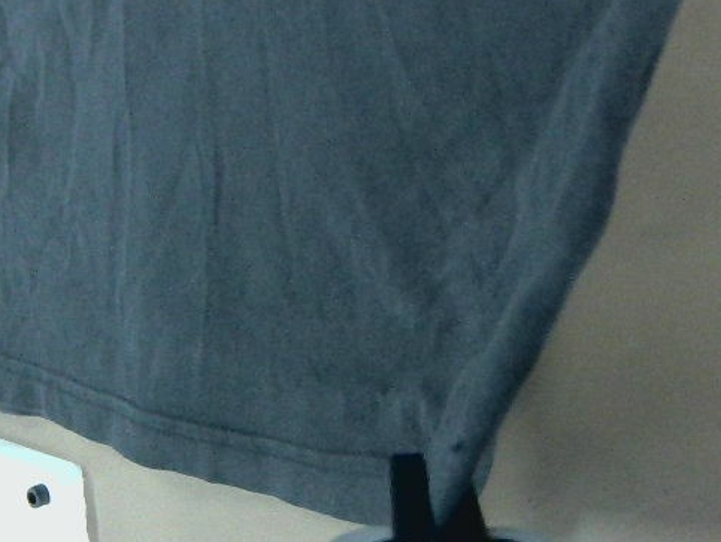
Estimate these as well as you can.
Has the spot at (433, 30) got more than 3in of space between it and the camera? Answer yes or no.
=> Yes.
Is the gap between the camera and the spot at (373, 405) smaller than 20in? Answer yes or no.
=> Yes.
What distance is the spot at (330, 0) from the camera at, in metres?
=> About 0.195m.
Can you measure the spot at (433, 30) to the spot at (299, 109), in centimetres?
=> About 5.0cm.
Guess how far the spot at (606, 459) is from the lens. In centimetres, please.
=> About 17.6cm.
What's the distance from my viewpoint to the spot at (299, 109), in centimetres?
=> About 20.6cm.
